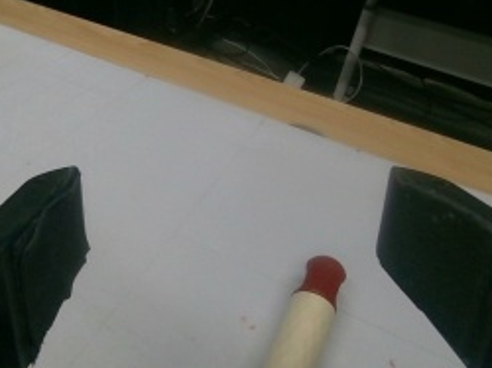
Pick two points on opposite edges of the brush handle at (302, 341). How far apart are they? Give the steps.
Real size ~ 2.0 cm
Edge pixels: (279, 333), (321, 349)
Apparent size = sqrt((321 - 279)**2 + (349 - 333)**2) = 45 px
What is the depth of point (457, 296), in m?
0.075
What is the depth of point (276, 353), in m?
0.189
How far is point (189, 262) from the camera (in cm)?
24.8
